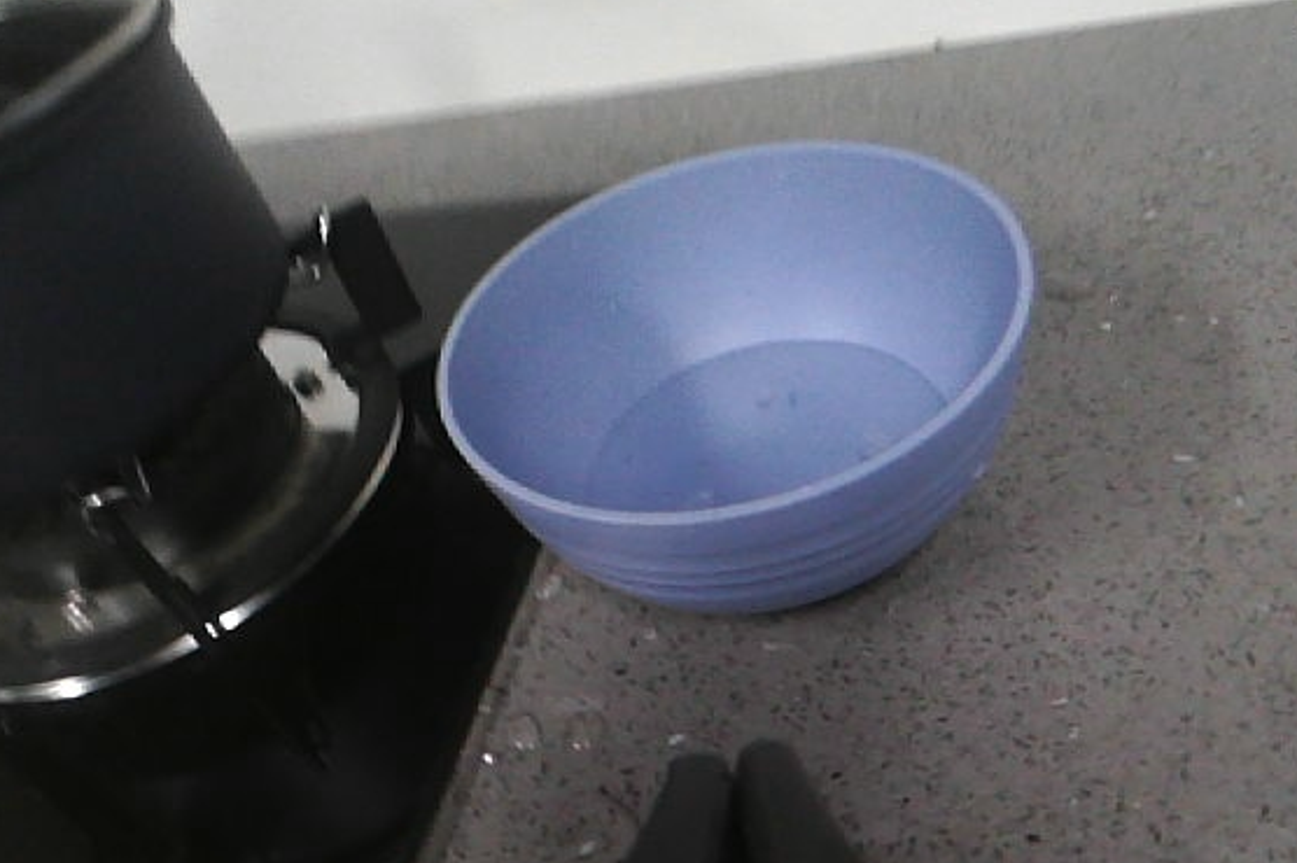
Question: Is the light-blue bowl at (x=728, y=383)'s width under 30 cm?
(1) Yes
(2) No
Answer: (1) Yes

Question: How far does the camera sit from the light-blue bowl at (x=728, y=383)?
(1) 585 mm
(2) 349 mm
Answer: (2) 349 mm

